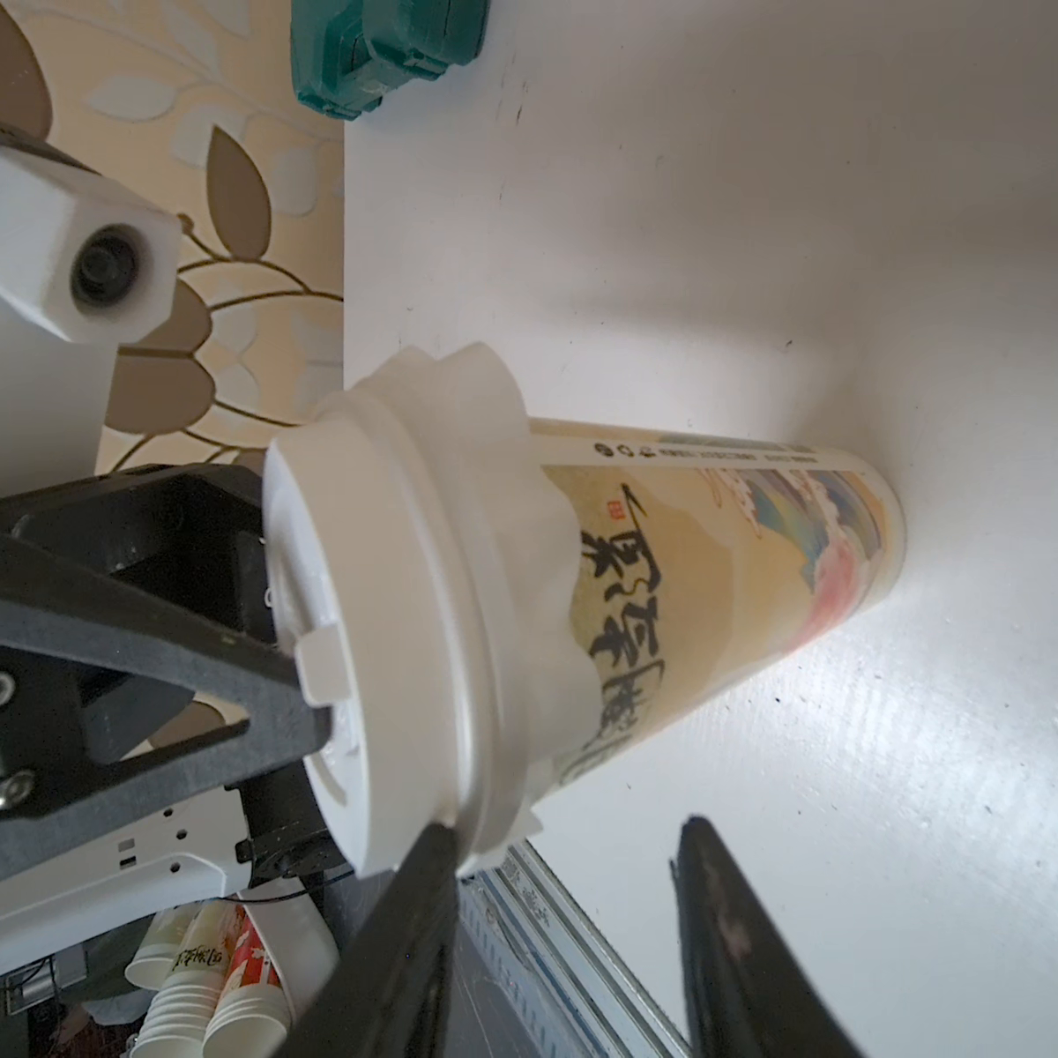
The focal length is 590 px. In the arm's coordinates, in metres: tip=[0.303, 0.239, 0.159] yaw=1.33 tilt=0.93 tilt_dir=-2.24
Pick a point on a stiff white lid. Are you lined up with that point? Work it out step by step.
Stiff white lid: at (395, 597)
Spot straight below the gripper: (927, 651)
Gap right in the image ≈ -0.009 m
Gap up in the image ≈ 0.042 m
Image right, in the arm's axes = (cos(yaw), sin(yaw)) = (cos(1.33), sin(1.33)) = (0.238, 0.971)
Image up, in the arm's axes = (-sin(yaw), cos(yaw)) = (-0.971, 0.238)
Move = gap right × image right + gap up × image up = -0.009 × (0.238, 0.971) + 0.042 × (-0.971, 0.238) = (-0.043, 0.001) m
New position = tip + move = (0.303, 0.239) + (-0.043, 0.001) = (0.260, 0.240) m
Distance to move = √((-0.043)² + 0.001²) = 0.043 m
Lined up (within 0.02 m)? 0.043 ≥ 0.02, so no
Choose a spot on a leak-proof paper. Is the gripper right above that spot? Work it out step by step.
Leak-proof paper: at (523, 478)
Spot straight below the gripper: (927, 651)
Gap right in the image ≈ -0.008 m
Gap up in the image ≈ 0.057 m
Image right, in the arm's axes = (cos(yaw), sin(yaw)) = (cos(1.33), sin(1.33)) = (0.238, 0.971)
Image up, in the arm's axes = (-sin(yaw), cos(yaw)) = (-0.971, 0.238)
Move = gap right × image right + gap up × image up = -0.008 × (0.238, 0.971) + 0.057 × (-0.971, 0.238) = (-0.057, 0.006) m
New position = tip + move = (0.303, 0.239) + (-0.057, 0.006) = (0.246, 0.245) m
Distance to move = √((-0.057)² + 0.006²) = 0.057 m
Lined up (within 0.02 m)? 0.057 ≥ 0.02, so no
